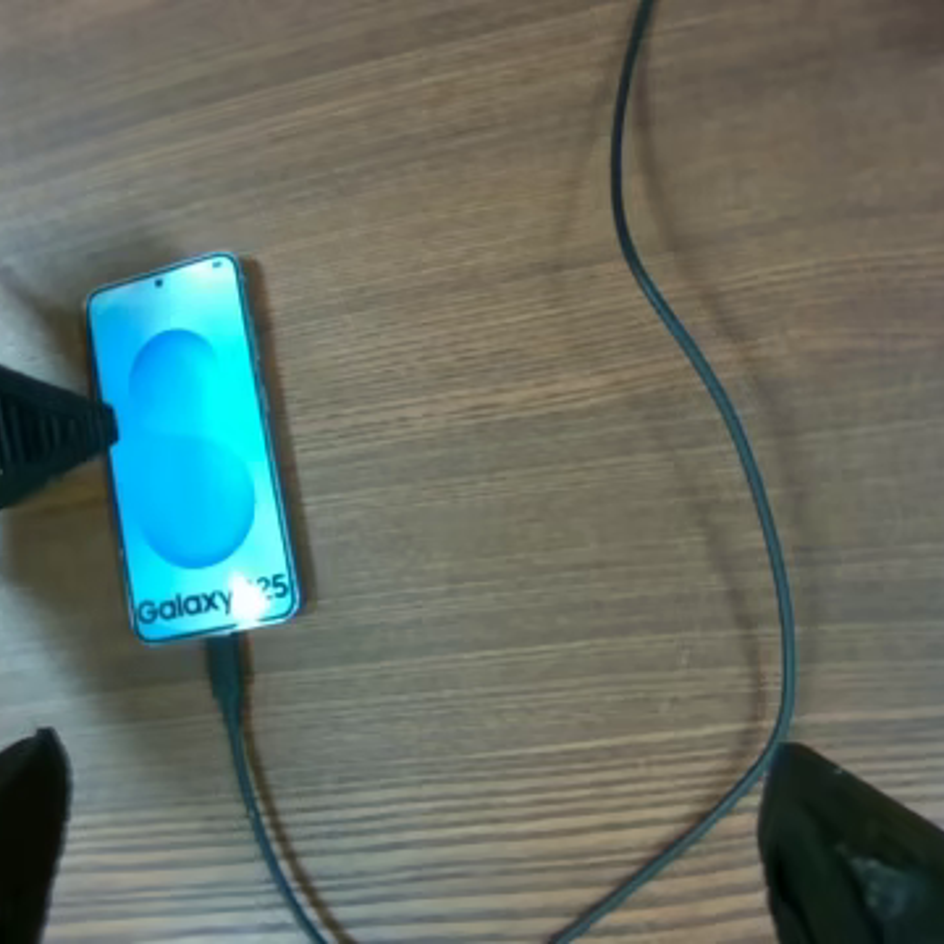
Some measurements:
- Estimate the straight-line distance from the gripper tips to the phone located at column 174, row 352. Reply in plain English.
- Around 27.2cm, I'd say.
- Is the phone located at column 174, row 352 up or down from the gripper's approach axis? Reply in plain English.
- It's down in the gripper's frame.
